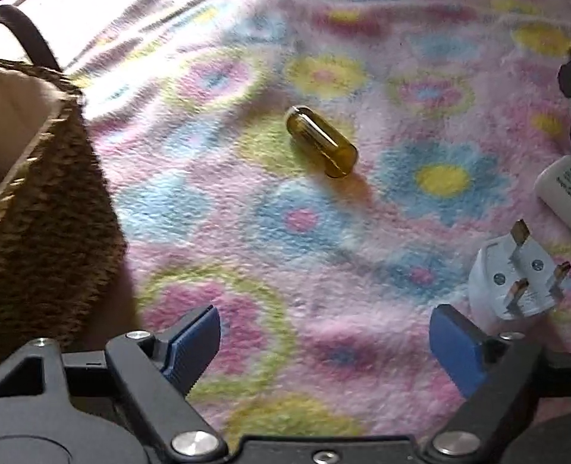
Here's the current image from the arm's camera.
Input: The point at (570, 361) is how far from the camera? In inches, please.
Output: 3.2 in
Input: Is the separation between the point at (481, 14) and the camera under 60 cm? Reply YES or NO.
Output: YES
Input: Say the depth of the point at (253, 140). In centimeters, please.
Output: 26.4 cm
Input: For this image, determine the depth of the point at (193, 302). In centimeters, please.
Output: 20.8 cm
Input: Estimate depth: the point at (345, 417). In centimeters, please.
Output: 17.0 cm
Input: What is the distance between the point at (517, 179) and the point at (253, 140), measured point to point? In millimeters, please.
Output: 156 mm
